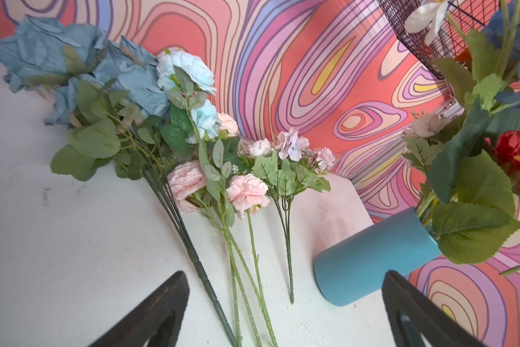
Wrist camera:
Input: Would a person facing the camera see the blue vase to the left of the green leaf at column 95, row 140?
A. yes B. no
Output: A.
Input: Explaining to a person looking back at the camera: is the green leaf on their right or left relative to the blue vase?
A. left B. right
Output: B.
